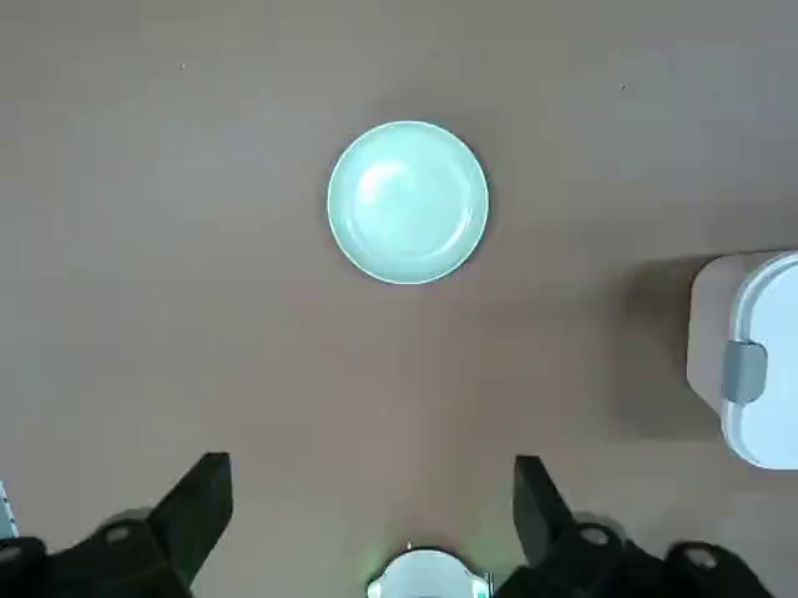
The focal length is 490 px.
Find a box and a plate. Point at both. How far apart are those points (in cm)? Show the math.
Box: at (748, 361), depth ≈ 48.6 cm
Plate: at (408, 203), depth ≈ 61.7 cm
Offset in the image plane ≈ 39.1 cm
Depth offset = 61.7 − 48.6 = 13.1 cm
Distance = √(offset in the image plane² + depth offset²) = √(39.1² + 13.1²) = 41.2 cm
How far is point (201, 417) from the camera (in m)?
0.715
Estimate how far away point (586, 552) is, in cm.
9.1
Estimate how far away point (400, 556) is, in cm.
74.6
